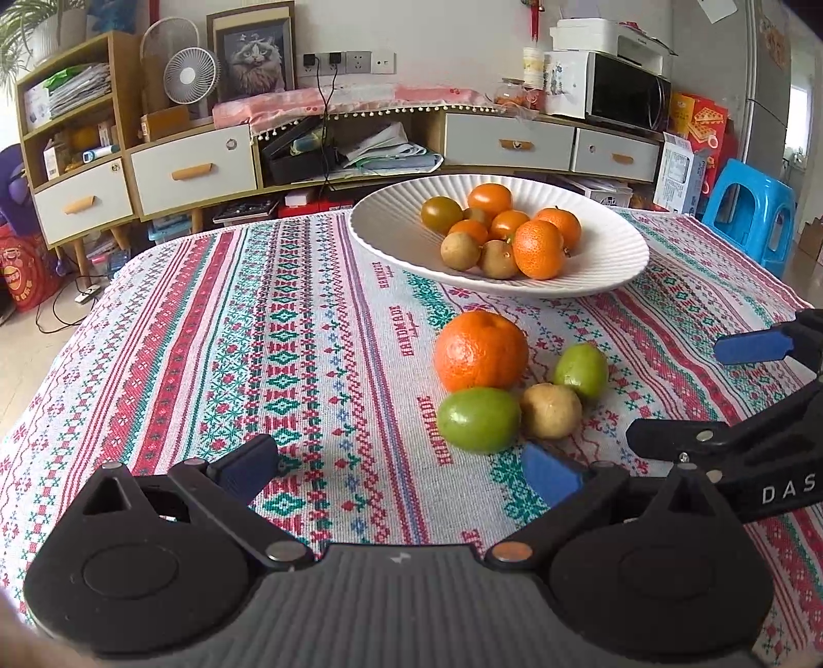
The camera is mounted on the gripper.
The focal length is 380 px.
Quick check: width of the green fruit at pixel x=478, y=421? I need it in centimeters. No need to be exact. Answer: approx. 3 cm
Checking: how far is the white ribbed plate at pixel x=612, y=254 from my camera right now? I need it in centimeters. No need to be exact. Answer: approx. 23 cm
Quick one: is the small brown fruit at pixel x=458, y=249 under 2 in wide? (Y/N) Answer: Y
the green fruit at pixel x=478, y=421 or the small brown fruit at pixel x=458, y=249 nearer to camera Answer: the green fruit
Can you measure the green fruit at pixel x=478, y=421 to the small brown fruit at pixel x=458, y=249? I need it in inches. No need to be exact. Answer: approx. 5 in
